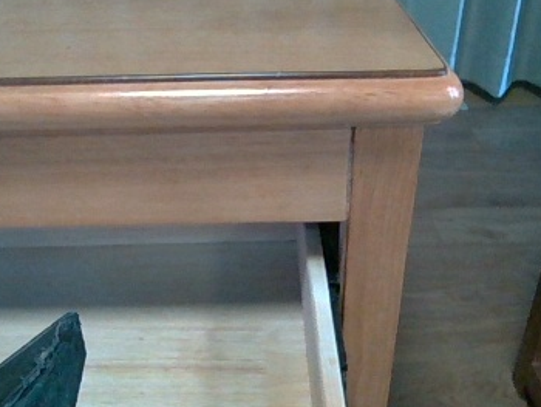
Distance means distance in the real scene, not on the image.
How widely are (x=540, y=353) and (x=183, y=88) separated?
610 mm

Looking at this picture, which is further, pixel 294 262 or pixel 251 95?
pixel 294 262

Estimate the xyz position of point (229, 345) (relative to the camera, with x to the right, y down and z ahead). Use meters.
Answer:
(-0.028, 0.098, 0.426)

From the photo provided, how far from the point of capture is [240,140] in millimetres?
327

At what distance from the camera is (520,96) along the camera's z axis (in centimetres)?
159.9

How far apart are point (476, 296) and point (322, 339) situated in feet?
2.175

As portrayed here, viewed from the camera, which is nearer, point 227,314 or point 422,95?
point 422,95

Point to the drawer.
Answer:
(320, 356)

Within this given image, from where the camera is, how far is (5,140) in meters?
0.322

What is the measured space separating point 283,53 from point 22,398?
0.278 meters

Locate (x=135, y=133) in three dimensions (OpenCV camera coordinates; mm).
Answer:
(-71, -37, 323)

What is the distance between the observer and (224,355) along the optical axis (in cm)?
41.9

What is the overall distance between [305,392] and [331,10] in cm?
25.4

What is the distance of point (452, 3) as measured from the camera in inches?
57.16

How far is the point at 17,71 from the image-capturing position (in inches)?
12.32

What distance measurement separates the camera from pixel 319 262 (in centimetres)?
39.1

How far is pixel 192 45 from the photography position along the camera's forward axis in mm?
347
